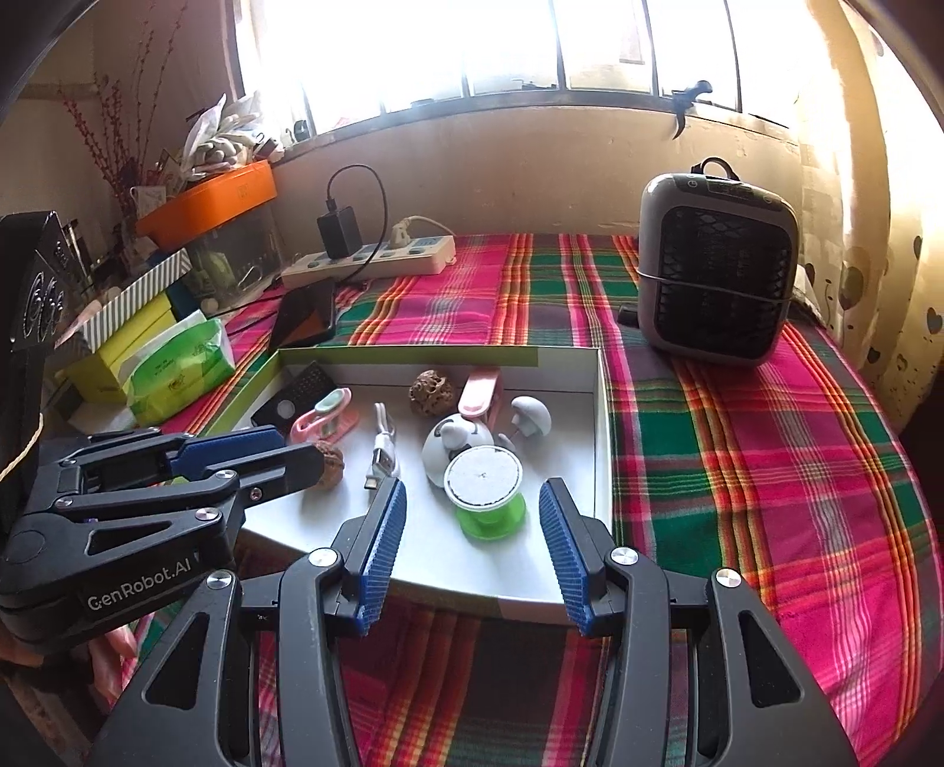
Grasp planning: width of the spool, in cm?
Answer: 3 centimetres.
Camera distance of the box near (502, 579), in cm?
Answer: 15 centimetres.
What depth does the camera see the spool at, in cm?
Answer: 15 centimetres.
